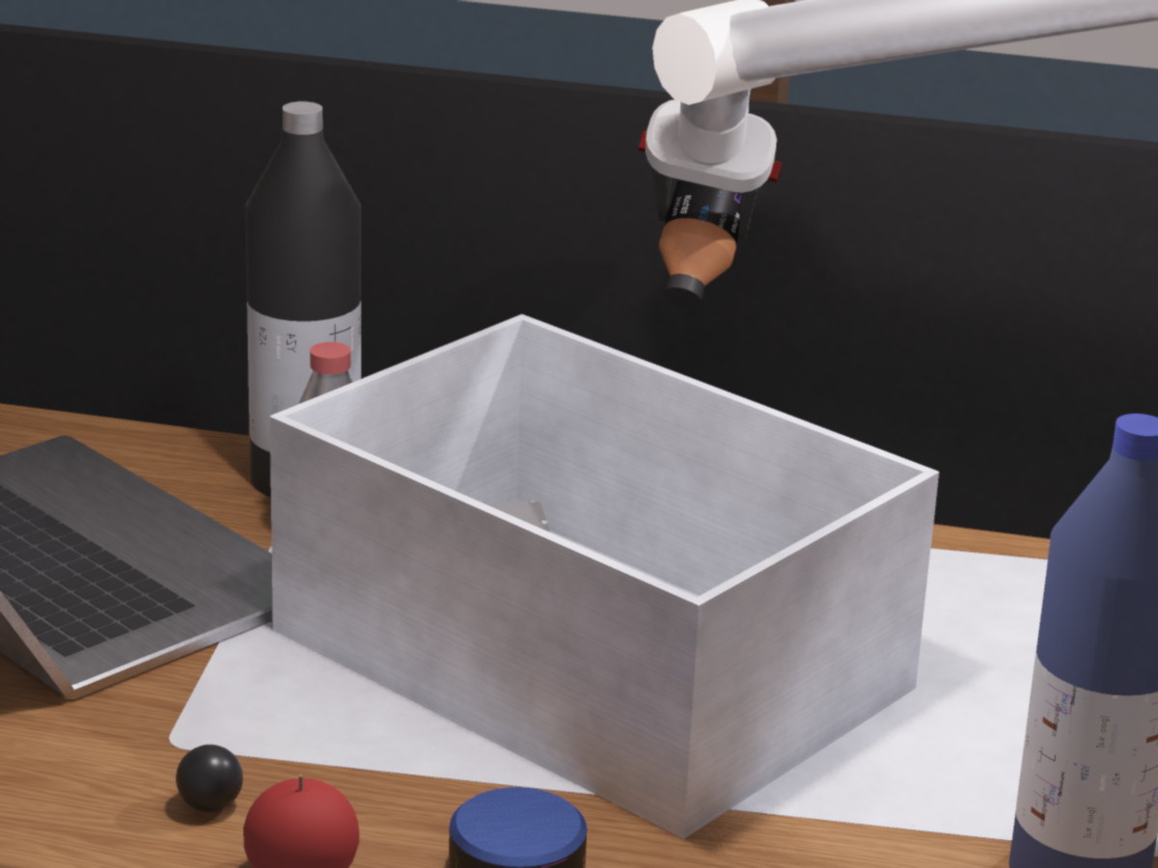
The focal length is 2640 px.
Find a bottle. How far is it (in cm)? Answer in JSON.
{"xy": [297, 274], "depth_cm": 200.1}
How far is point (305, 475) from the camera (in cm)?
182.1
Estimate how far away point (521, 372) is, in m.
2.017
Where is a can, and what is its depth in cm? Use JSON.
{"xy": [517, 831], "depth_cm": 161.9}
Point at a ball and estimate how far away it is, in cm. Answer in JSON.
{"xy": [209, 777], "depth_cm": 166.4}
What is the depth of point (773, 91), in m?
3.911
